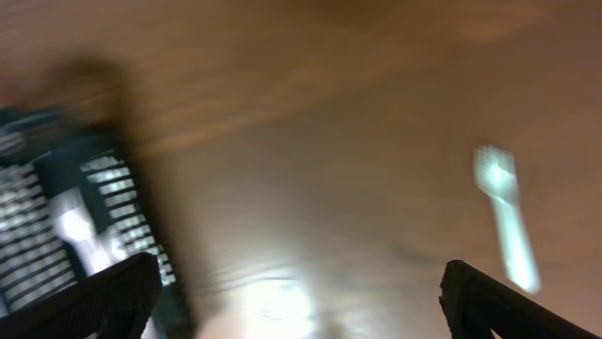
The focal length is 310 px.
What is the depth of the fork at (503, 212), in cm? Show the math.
Physical size ≈ 16.6 cm
Edge pixels: (489, 146), (520, 288)
Apparent size = sqrt((520 - 489)^2 + (288 - 146)^2) = 145 px
Distance = focal length * physical size / apparent size = 310 * 16.6 / 145 = 35.5 cm
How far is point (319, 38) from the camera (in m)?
0.323
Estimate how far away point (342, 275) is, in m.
0.346
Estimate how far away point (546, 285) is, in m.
0.343
